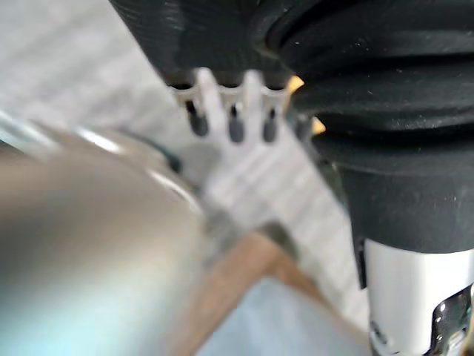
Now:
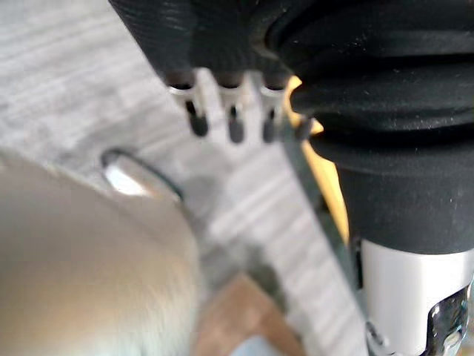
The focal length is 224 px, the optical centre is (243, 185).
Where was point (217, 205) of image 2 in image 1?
[216, 169]
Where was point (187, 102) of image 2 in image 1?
on the gripper
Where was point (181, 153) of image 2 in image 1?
[173, 123]
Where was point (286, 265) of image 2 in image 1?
[293, 219]
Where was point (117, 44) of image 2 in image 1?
[89, 20]
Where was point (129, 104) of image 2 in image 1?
[113, 81]
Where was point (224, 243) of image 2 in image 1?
[228, 205]
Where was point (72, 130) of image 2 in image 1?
[64, 115]
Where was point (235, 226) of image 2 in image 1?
[238, 188]
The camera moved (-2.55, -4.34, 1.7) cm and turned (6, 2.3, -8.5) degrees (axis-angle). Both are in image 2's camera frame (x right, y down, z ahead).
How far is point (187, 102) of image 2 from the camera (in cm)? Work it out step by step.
In image 1: it moves with the camera, so can't triangulate
Estimated depth ~ 14.1 cm
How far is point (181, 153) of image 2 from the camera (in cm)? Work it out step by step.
In image 1: (173, 123)
Lens distortion: small
Without the rotation = (173, 123) rotated by (-6, -2.3, 8.5) degrees = (173, 137)
Shift in y = 137 - 153 = -16 px
Pixels from centre = 137 - 185 = -48 px
Depth = (focal length * move down - pixels from centre * move ahead) / shift = (224 * (-4.34) - (-48) * 1.7) / (-16) = (-972.16 - (-81.6)) / (-16) = -890.56 / (-16) = 55.7 cm
